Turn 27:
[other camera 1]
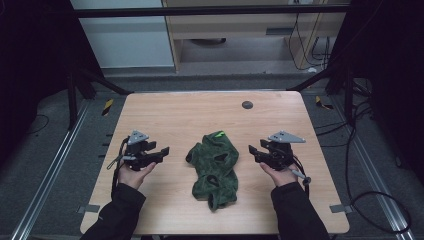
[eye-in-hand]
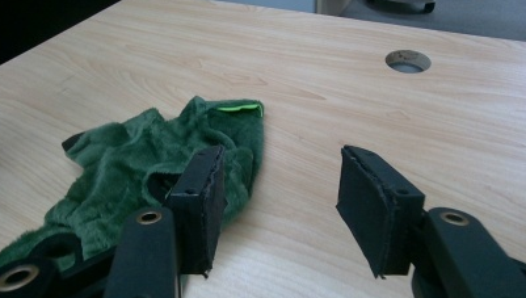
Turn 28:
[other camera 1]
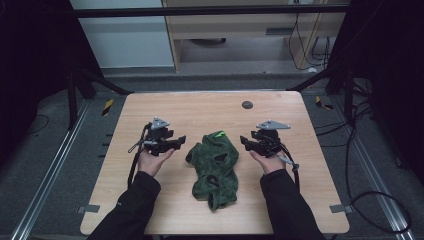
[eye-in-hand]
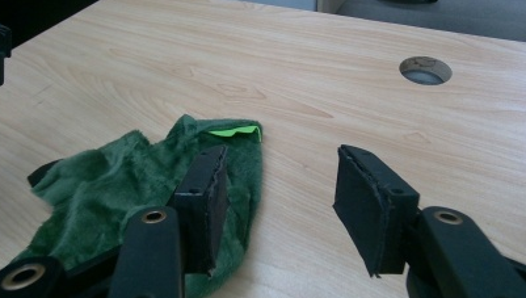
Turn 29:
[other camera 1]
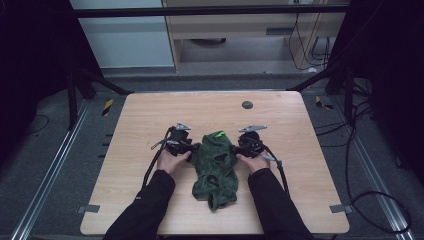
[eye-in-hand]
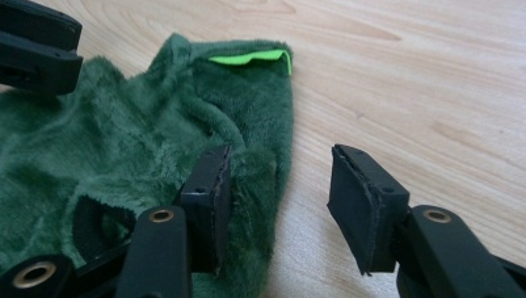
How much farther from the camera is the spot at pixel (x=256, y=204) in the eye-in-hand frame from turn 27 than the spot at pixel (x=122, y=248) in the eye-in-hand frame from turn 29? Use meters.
0.162
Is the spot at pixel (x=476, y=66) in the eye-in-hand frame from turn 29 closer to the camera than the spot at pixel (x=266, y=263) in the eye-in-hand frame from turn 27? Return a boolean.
True
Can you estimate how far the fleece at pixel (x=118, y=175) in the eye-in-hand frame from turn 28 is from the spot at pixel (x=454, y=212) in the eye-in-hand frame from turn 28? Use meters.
0.222
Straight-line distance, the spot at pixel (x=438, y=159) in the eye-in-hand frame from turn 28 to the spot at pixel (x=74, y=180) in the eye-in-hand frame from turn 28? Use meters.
0.284
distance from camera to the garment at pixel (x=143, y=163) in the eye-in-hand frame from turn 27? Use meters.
0.246
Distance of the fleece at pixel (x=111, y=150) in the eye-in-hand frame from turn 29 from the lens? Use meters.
0.140
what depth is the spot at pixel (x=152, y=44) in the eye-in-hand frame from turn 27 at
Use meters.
0.429
